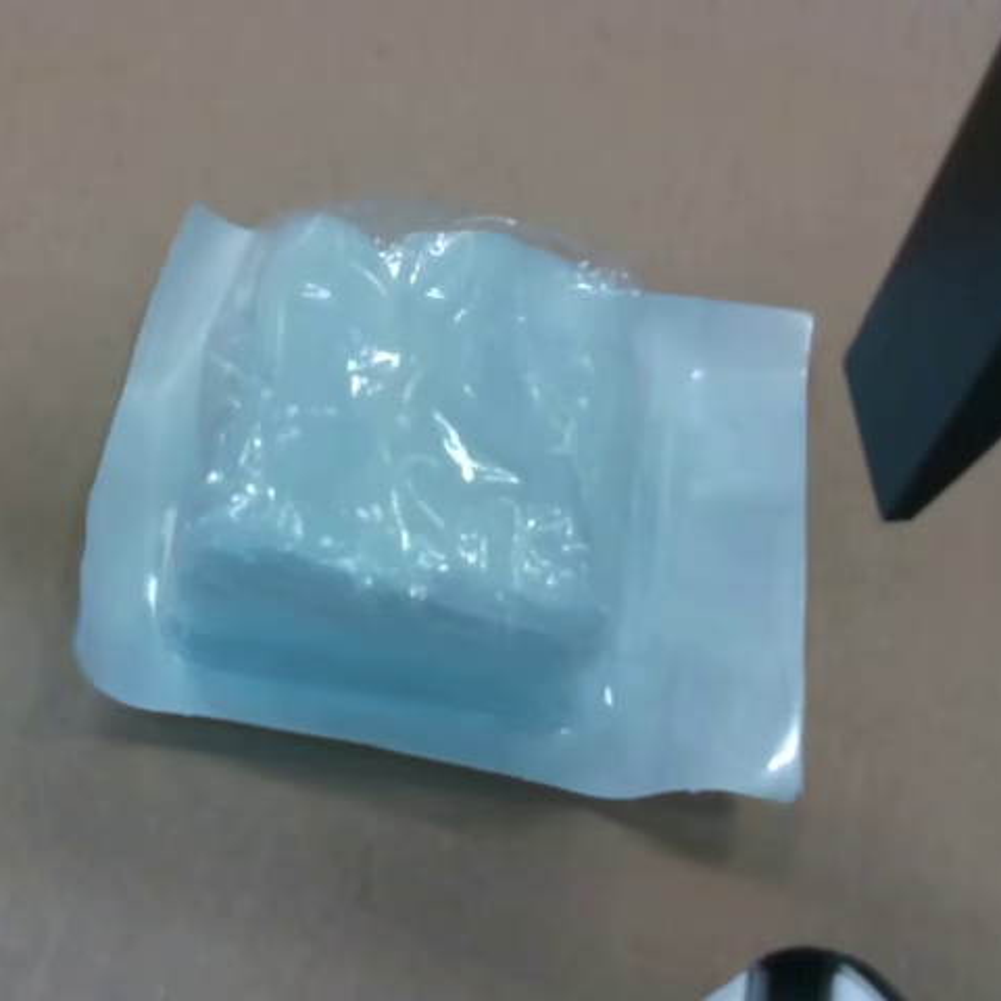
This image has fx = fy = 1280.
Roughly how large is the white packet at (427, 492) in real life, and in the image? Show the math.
Physical size ≈ 8.8 cm
Endpoints: (112, 432), (804, 564)
Size in pixels = sqrt((804 - 112)^2 + (564 - 432)^2) = 704 px
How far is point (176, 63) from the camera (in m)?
0.200
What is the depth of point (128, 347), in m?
0.175
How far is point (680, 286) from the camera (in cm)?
18.4
